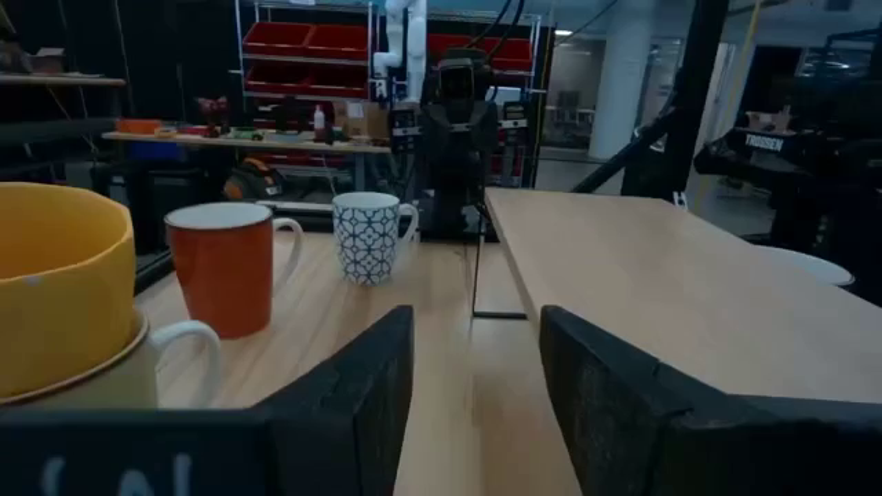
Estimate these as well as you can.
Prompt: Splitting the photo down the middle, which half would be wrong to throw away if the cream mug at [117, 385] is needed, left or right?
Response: left

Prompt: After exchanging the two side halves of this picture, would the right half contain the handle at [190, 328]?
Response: yes

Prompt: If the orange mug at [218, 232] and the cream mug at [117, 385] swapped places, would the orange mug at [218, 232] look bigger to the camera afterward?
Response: yes

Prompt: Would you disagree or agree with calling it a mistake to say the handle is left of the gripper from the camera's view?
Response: disagree

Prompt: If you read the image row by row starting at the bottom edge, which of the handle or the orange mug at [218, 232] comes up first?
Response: the handle

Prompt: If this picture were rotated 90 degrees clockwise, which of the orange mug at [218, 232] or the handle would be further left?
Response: the handle

